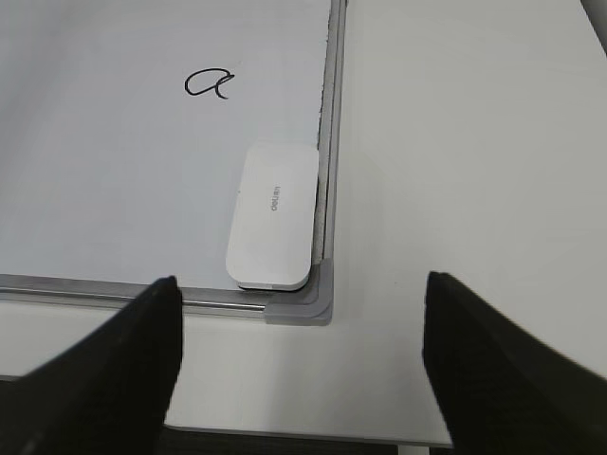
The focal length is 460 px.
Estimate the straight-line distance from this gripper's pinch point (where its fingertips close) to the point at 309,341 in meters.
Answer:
0.22

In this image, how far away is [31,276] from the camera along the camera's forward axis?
35.5cm

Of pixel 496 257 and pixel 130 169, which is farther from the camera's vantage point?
pixel 130 169

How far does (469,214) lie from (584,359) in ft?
0.42

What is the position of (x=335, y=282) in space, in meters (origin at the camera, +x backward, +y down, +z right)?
(-0.352, 0.054, 0.022)

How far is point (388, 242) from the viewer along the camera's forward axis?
370 mm

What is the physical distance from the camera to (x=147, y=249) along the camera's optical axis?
0.37m

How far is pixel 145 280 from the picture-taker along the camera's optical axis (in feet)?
1.15

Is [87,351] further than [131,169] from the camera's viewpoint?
No

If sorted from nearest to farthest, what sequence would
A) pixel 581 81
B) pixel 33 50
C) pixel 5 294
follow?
pixel 5 294, pixel 581 81, pixel 33 50

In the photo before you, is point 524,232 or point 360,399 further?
point 524,232

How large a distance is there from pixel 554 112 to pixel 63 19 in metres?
0.54

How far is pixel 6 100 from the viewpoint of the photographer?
47.0cm

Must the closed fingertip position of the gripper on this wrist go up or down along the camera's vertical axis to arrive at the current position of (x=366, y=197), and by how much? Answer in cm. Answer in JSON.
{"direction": "up", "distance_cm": 3.6}

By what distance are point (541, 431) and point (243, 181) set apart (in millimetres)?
322

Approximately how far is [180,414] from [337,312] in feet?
0.41

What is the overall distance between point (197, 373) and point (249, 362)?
0.04 metres

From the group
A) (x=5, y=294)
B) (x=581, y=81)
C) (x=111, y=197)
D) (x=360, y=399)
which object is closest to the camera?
(x=360, y=399)

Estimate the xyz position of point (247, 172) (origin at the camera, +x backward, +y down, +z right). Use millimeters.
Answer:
(-381, -31, -48)

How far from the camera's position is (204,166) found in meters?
0.41

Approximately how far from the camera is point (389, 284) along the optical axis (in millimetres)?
349

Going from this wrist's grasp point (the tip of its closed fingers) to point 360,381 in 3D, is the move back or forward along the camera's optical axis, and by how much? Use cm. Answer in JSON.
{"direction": "forward", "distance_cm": 19.0}

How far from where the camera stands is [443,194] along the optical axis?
0.39 meters

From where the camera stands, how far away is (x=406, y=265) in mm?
358

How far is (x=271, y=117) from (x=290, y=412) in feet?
0.86

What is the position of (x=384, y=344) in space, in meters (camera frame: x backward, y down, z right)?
(-0.324, 0.093, 0.055)

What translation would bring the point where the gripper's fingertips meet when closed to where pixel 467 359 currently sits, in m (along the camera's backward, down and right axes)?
(0.026, 0.005, 0.034)
